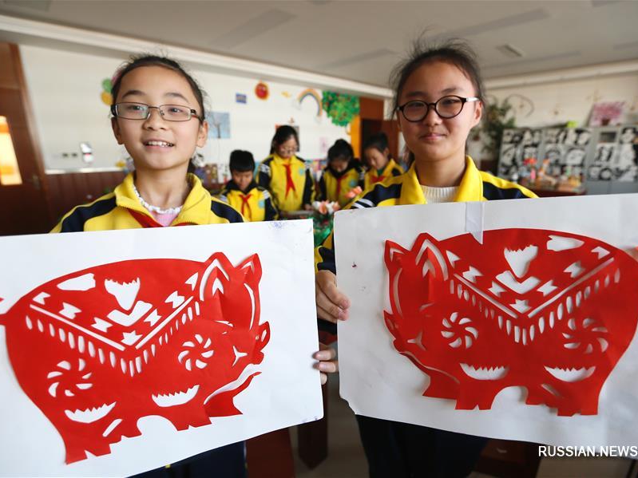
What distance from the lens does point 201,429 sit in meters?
0.56

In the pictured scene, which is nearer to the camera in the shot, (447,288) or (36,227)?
(447,288)

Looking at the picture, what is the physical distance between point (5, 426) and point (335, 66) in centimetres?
534

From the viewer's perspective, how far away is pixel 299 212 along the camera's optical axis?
81.6 inches

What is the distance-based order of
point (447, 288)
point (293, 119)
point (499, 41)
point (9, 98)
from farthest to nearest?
point (293, 119)
point (499, 41)
point (9, 98)
point (447, 288)

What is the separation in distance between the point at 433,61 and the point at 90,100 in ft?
14.1

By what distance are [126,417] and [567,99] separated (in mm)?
7866

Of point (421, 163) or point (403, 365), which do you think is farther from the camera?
point (421, 163)

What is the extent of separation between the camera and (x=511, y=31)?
11.7 ft

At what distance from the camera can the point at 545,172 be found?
5.86 metres

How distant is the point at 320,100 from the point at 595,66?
4618 mm

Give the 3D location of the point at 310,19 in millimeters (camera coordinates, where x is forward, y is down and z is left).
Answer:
(3162, -2195, 84)

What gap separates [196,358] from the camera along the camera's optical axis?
56 centimetres

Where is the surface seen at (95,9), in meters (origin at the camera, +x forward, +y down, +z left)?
(2.81, -2.00, 1.95)

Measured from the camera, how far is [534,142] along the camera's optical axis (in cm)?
608

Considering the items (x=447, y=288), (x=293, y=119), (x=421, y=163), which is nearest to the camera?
(x=447, y=288)

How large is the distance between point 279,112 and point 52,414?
5.50 metres

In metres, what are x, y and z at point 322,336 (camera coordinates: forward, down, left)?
(0.94, 0.29, -0.01)

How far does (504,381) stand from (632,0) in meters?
4.21

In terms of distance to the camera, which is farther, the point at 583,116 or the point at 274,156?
the point at 583,116

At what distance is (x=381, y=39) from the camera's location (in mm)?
3726

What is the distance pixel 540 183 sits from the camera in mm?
4802

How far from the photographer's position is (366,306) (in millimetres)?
581
